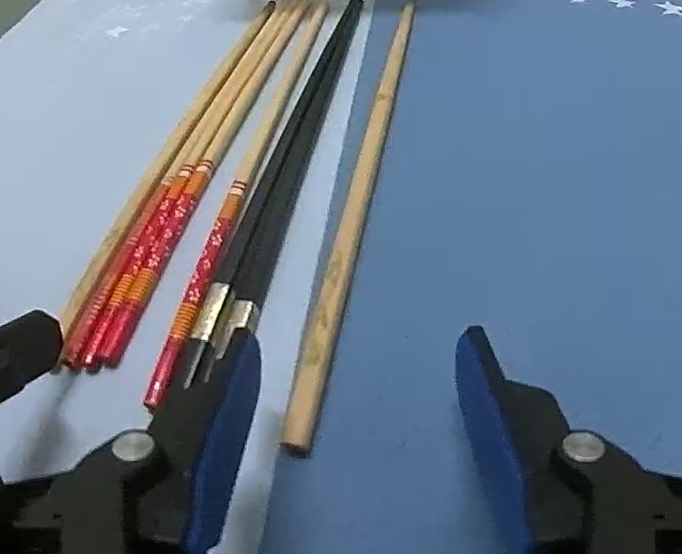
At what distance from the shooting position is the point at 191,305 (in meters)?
0.166

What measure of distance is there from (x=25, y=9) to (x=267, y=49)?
1.454m

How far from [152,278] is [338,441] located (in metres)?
0.083

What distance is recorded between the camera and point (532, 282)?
15.6 cm

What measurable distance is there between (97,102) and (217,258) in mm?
147

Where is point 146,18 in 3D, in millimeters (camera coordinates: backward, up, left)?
(-320, 166, 130)

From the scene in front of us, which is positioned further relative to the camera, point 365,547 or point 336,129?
point 336,129

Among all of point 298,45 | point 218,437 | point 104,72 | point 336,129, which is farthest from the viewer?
point 104,72

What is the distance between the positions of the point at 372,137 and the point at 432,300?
0.072 meters

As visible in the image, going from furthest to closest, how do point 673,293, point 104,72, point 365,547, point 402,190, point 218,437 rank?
point 104,72 → point 402,190 → point 673,293 → point 365,547 → point 218,437

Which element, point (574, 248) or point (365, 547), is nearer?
point (365, 547)

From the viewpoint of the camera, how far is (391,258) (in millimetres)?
170

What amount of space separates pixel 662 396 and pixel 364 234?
0.339ft

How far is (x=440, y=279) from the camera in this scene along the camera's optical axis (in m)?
0.162

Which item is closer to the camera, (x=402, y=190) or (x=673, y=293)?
(x=673, y=293)

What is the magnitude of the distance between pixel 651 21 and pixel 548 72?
0.271ft

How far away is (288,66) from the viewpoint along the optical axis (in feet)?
0.798

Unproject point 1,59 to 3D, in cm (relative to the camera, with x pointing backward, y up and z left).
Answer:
(-34.2, 15.7, 26.2)

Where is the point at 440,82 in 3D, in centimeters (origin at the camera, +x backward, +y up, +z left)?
(-22.2, 8.1, -4.2)

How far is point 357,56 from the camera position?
9.61 inches

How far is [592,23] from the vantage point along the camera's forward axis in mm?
234

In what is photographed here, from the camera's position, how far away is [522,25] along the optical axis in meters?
0.241

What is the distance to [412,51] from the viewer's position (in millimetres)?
239
